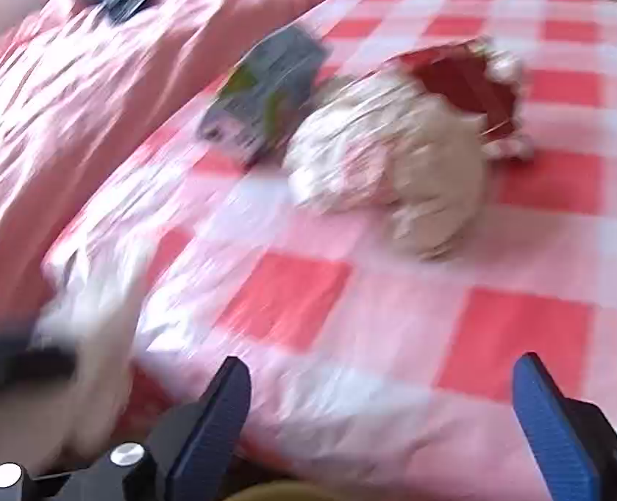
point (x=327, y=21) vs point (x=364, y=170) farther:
point (x=327, y=21)
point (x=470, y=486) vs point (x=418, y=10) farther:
point (x=418, y=10)
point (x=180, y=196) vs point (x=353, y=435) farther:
point (x=180, y=196)
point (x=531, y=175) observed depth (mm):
220
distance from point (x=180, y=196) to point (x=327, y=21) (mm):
294
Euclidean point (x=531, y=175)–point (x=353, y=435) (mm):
163
